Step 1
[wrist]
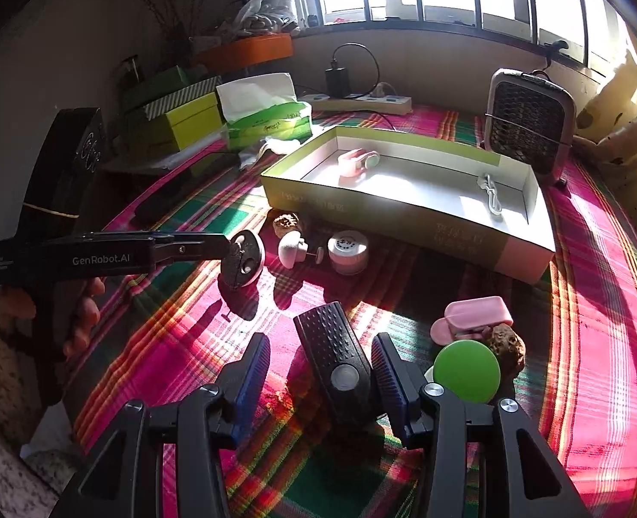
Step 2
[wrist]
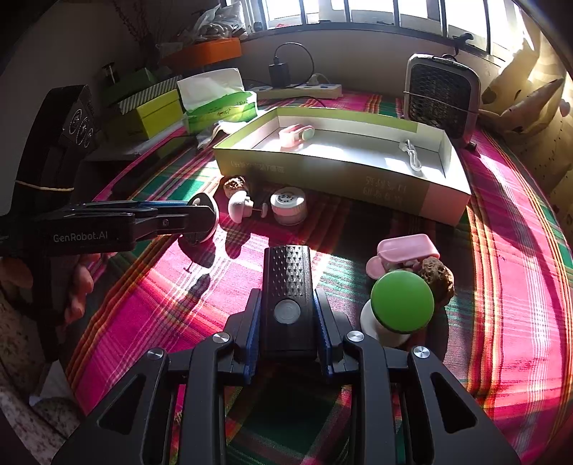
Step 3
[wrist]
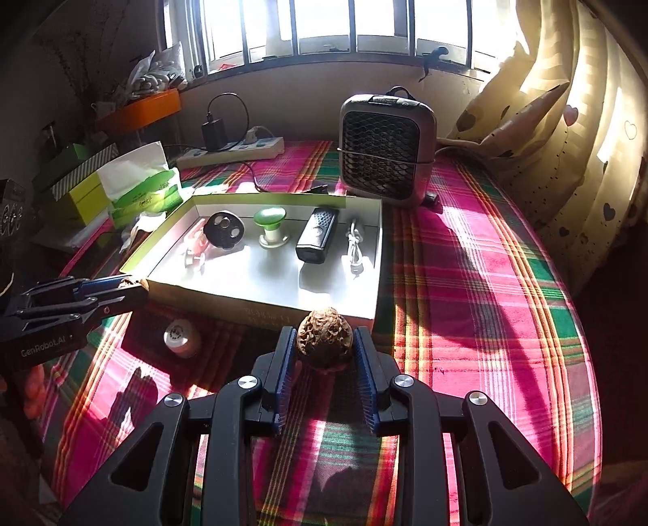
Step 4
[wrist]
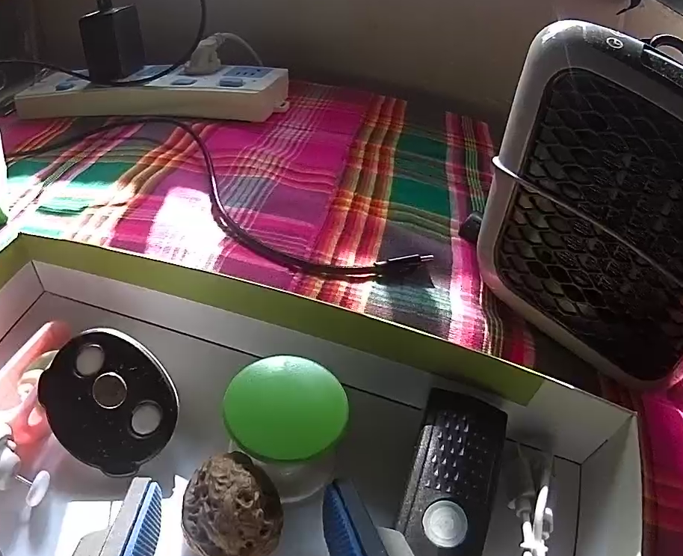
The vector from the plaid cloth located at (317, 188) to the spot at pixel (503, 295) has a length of 12.3cm.
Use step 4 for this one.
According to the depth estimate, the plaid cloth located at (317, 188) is 26.5cm from the camera.
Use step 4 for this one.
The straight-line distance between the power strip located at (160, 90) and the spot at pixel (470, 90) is 30.0cm.
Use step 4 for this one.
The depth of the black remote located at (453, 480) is 11.6cm.
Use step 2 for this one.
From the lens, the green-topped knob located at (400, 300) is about 9.0cm away.
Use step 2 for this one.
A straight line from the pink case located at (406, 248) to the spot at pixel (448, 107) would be 25.6cm long.
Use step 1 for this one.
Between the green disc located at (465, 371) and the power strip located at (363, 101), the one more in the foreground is the green disc.
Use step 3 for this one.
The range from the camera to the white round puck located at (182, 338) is 16.1cm.
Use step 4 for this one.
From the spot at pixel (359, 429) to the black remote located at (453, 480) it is 4.1cm.
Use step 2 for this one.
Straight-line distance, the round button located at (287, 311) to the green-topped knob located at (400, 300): 5.5cm.
